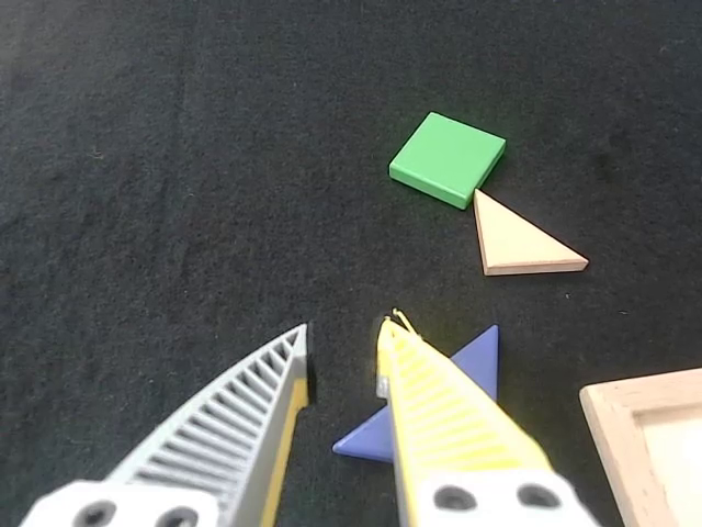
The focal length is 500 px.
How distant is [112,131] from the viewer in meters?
0.24

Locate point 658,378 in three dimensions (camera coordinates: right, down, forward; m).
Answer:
(0.097, 0.037, 0.152)

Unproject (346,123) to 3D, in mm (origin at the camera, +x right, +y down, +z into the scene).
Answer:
(3, -61, 228)

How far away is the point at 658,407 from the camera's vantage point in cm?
14.8

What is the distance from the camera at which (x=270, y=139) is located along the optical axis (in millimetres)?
228

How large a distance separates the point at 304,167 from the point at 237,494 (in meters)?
0.16

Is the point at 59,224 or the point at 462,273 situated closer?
the point at 462,273

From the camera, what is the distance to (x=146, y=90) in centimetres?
25.3

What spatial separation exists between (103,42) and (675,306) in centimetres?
29.9

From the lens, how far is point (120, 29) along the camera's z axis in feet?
0.93

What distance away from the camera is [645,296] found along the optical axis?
173 mm

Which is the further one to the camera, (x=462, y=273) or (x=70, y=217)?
(x=70, y=217)

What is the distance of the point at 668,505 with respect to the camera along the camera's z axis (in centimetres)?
13.6

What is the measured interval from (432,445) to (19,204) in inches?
8.50

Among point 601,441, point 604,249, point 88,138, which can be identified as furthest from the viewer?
point 88,138

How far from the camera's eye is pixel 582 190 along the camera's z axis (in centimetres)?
19.6

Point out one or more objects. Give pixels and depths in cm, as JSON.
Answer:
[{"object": "green square", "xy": [446, 160], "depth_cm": 20.2}, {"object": "tan triangle", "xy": [522, 243], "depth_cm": 18.0}]

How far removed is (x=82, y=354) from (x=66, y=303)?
0.96 inches
